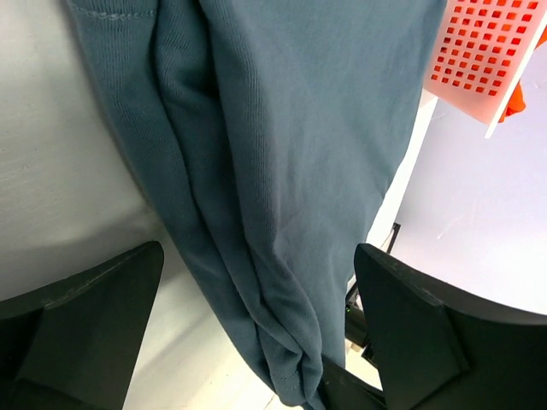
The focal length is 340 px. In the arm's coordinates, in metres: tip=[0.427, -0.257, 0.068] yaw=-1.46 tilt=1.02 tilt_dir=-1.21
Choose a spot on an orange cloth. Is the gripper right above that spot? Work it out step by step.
Orange cloth: at (515, 106)
Going straight down, the gripper lands at: (198, 220)
Gap right in the image ≈ 0.420 m
Gap up in the image ≈ -0.047 m (measured in the arm's xy plane; from this camera angle, the point appears above the landing spot)
Image right, in the arm's axes = (cos(yaw), sin(yaw)) = (cos(-1.46), sin(-1.46)) = (0.111, -0.994)
Image up, in the arm's axes = (-sin(yaw), cos(yaw)) = (0.994, 0.111)
Move = gap right · image right + gap up · image up = 0.420 · (0.111, -0.994) + (-0.047) · (0.994, 0.111) = (0.000, -0.423) m
Goal = tip + move = (0.427, -0.257) + (0.000, -0.423) = (0.427, -0.680) m
Length of the move = √(0.000² + (-0.423)²) = 0.423 m
Lined up (within 0.02 m)? 0.423 ≥ 0.02, so no
